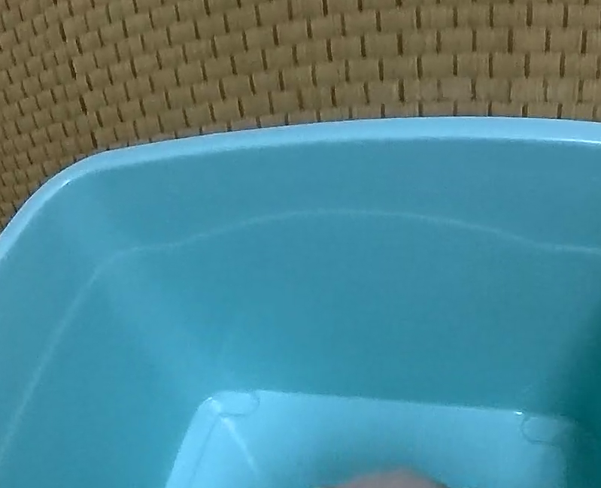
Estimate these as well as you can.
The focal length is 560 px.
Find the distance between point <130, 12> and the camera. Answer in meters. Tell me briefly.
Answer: The camera is separated from point <130, 12> by 0.283 meters.
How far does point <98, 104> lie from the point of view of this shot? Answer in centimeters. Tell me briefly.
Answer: Point <98, 104> sits 32.2 centimeters from the camera.
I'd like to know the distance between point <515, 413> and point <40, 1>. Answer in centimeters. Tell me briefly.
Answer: The Euclidean distance from point <515, 413> to point <40, 1> measures 35.2 centimeters.
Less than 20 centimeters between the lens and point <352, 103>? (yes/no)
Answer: No.
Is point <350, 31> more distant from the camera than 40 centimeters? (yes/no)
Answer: No.
